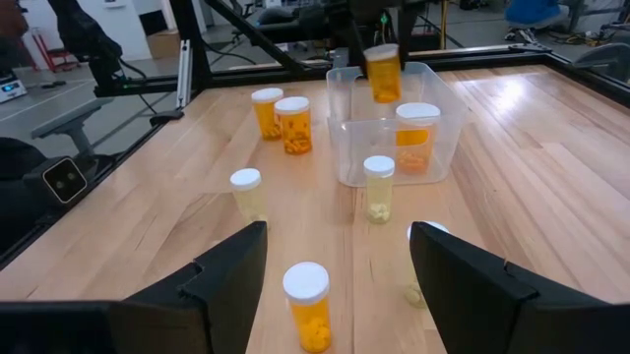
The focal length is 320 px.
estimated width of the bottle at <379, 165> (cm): 2
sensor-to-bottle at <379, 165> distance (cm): 27
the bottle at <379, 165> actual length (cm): 6
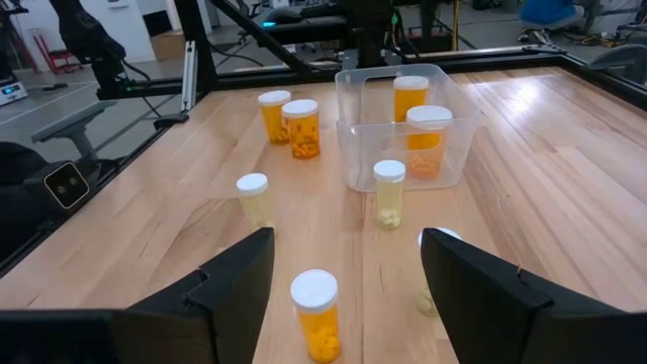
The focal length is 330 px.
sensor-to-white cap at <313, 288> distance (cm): 17
